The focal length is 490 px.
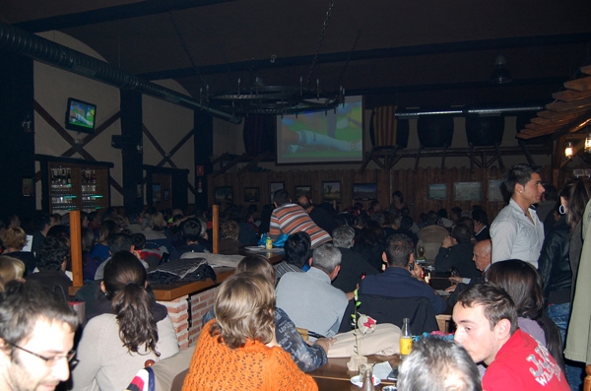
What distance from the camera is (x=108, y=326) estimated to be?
2.50m

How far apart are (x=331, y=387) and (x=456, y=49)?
9.49 meters

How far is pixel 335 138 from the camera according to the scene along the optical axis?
14664mm

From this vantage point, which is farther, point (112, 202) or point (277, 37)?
point (112, 202)

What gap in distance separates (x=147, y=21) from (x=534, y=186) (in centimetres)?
844

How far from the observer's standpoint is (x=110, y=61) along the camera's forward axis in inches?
455

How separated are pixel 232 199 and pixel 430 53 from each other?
27.7 feet

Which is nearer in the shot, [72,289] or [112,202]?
[72,289]

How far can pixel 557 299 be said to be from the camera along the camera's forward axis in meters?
3.38

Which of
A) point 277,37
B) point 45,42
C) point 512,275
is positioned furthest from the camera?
point 277,37

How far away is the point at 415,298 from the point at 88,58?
7.77 m

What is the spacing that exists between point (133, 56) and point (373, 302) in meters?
9.85

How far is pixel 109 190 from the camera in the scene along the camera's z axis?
1189 cm

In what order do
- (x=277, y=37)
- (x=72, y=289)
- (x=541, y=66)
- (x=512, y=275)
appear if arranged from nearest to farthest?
1. (x=512, y=275)
2. (x=72, y=289)
3. (x=277, y=37)
4. (x=541, y=66)

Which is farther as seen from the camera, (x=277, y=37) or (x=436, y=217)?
(x=277, y=37)

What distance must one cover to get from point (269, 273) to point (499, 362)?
71.8 inches

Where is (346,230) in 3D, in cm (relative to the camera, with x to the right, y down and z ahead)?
(59, 41, 568)

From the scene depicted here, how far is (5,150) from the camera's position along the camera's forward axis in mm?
8594

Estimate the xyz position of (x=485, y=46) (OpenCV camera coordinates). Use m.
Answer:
(3.91, -3.07, 10.12)

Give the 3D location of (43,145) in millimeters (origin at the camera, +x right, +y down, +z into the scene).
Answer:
(-5193, -1037, 10117)

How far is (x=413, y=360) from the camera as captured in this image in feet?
4.37

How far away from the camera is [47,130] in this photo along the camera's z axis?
10.2 m

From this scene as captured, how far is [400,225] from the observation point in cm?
866
